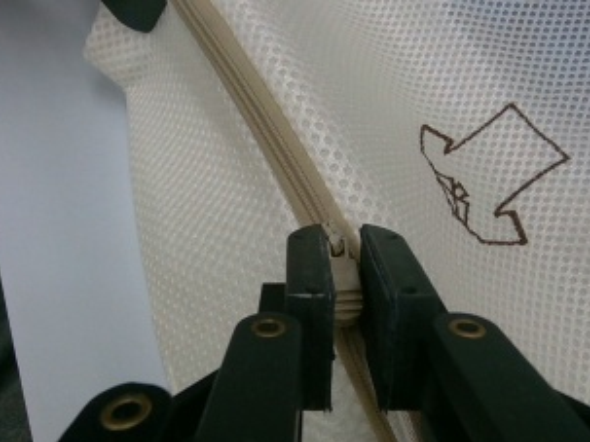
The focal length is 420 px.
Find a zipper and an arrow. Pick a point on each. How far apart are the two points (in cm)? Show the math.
Zipper: at (252, 108), depth: about 12.5 cm
Arrow: at (485, 180), depth: about 18.0 cm
Gap in the image plane: about 9.4 cm
Depth gap = 18.0 - 12.5 = 5.5 cm
Total distance = sqrt(gap in the image plane^2 + depth gap^2) = sqrt(9.4^2 + 5.5^2) = 10.9 cm
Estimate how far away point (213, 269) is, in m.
0.132
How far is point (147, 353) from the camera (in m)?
0.162
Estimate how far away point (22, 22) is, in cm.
22.9
